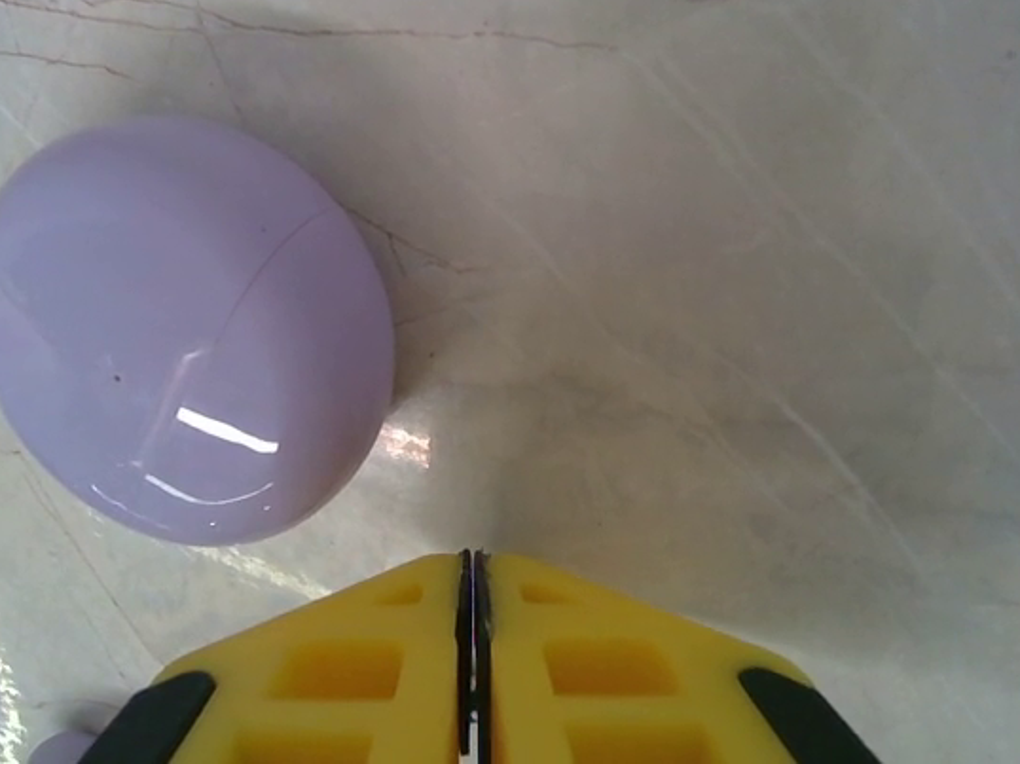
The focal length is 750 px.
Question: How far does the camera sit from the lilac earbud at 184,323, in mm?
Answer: Roughly 71 millimetres.

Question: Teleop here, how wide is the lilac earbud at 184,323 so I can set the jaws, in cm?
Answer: About 4.7 centimetres, judging by the image.

